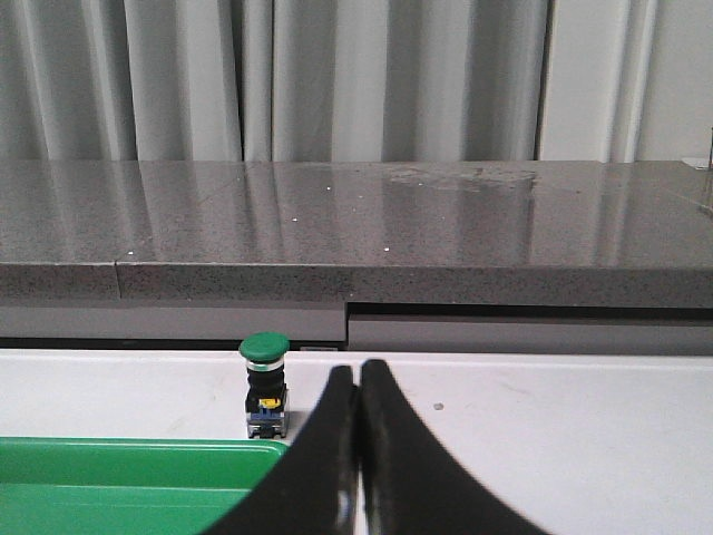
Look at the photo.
From the viewpoint of this shot, is pixel (623, 20) under 130 centimetres away? Answer yes or no.
=> Yes.
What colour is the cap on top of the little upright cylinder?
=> Green
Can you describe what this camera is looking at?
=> A small dark cylindrical object with a round cap stands on a pale flat surface, next to a green panel or tray at the lower left. A dark gripper-like shape pokes up from the bottom edge. Behind are a speckled, shiny stone-like slab and a wall of pale vertical folds or panels.
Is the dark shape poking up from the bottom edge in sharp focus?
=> No, it looks soft and blurry compared with the things behind it.
